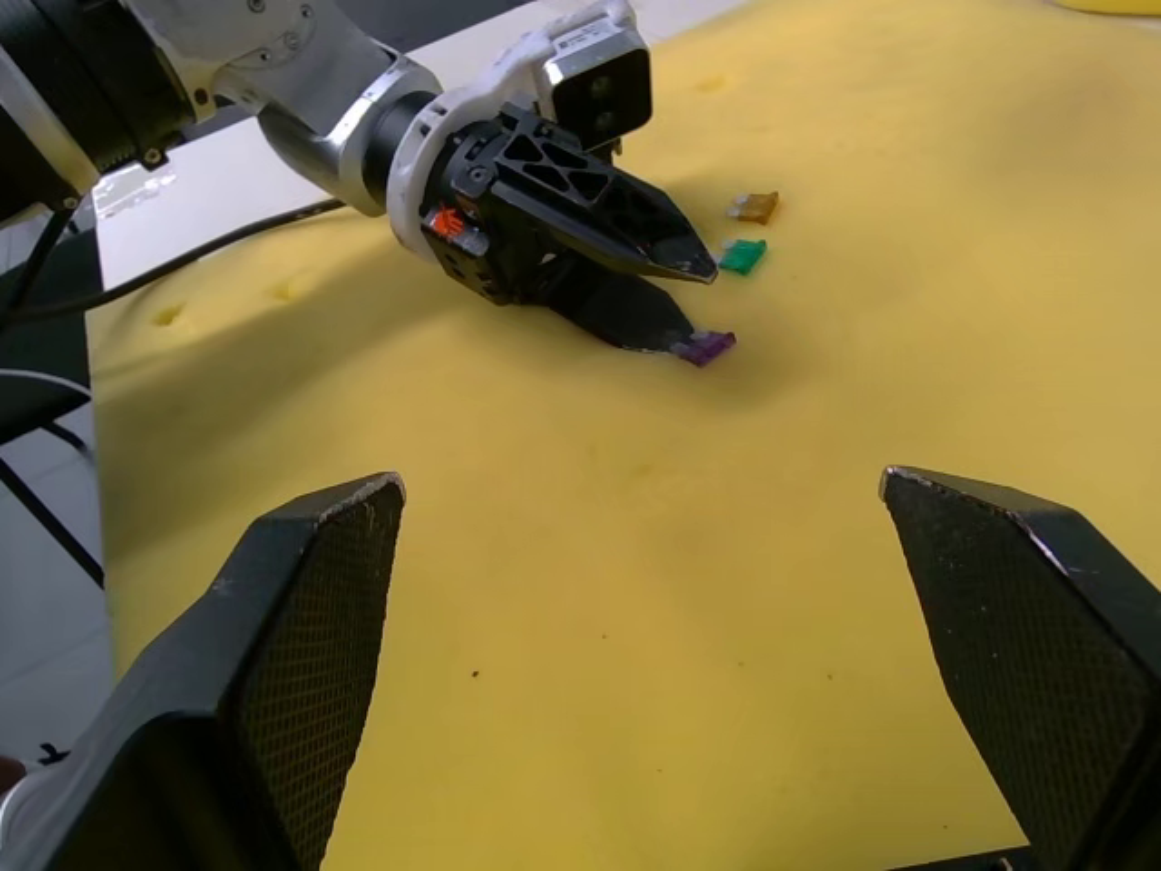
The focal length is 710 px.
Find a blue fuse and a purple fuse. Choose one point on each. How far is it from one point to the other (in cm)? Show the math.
Blue fuse: pixel (744, 254), depth ≈ 29.2 cm
Purple fuse: pixel (699, 349), depth ≈ 26.0 cm
Offset in the image plane ≈ 4.9 cm
Depth offset = 29.2 − 26.0 = 3.2 cm
Distance = √(offset in the image plane² + depth offset²) = √(4.9² + 3.2²) = 5.9 cm
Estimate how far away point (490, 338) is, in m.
0.286
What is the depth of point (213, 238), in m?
0.396
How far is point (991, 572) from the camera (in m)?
0.078
